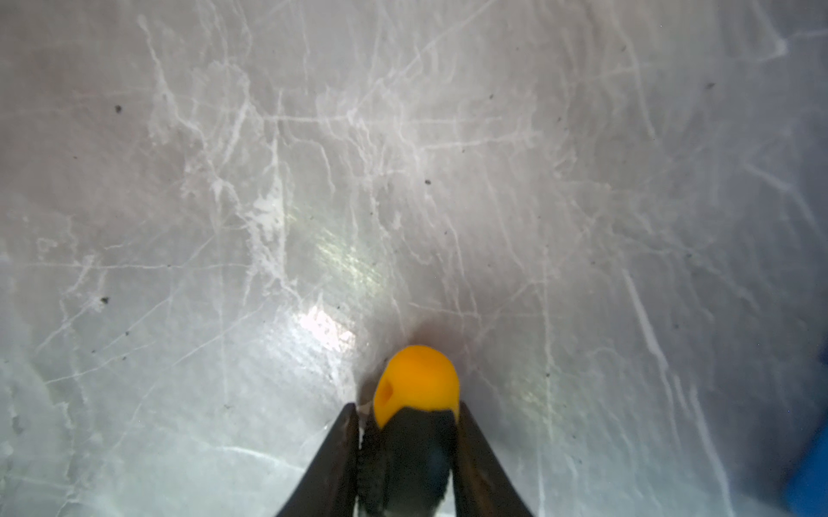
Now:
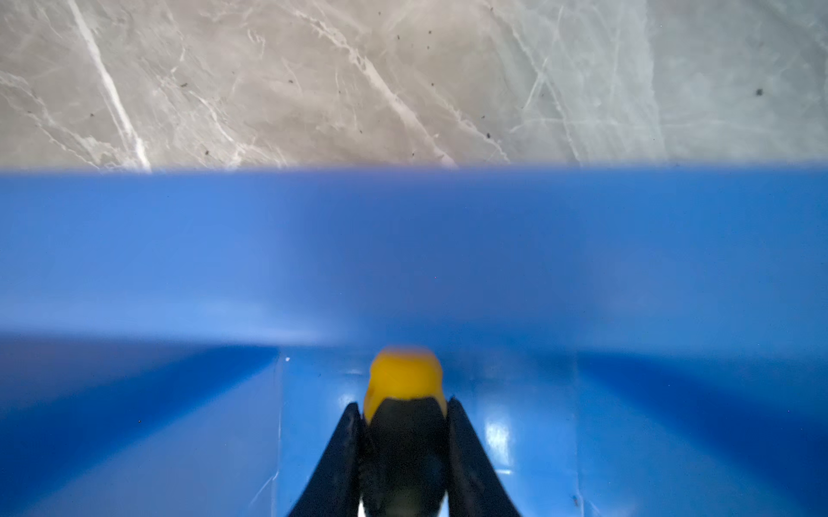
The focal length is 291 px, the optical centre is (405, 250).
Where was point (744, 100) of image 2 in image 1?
out of view
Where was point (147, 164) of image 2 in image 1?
out of view
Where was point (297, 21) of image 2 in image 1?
out of view
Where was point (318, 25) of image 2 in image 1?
out of view
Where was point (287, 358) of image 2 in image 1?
out of view
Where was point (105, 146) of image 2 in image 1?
out of view
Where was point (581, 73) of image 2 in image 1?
out of view
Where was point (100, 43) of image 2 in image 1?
out of view
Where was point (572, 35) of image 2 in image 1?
out of view
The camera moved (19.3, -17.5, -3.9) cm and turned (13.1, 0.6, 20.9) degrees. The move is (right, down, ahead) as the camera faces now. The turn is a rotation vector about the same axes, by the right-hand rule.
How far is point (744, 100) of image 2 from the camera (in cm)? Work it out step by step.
Match in image 1: out of view, so can't triangulate
Estimated depth: about 12.6 cm
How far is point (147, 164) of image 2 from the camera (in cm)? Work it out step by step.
Match in image 1: out of view, so can't triangulate
Estimated depth: about 14.2 cm
